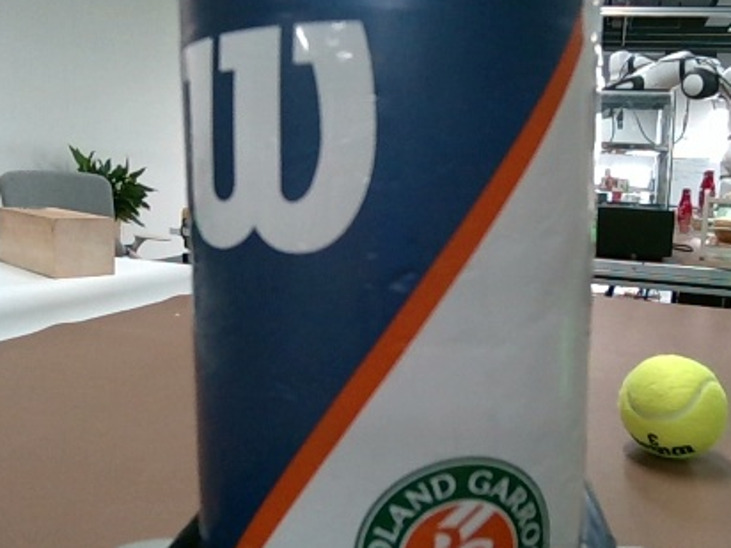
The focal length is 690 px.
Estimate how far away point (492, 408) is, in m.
0.10
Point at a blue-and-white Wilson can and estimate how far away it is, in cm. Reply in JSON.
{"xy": [393, 22], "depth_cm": 8.4}
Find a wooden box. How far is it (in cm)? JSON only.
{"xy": [48, 242], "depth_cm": 105.0}
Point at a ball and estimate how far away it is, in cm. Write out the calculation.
Pixel: (671, 398)
Edges: (620, 407), (726, 407)
Apparent size = 726 - 620 = 106 px
Real size ≈ 6.6 cm
Depth = focal length * real size / apparent size = 690 * 6.6 / 106 = 43.0 cm
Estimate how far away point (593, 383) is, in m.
0.61
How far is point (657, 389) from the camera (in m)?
0.44
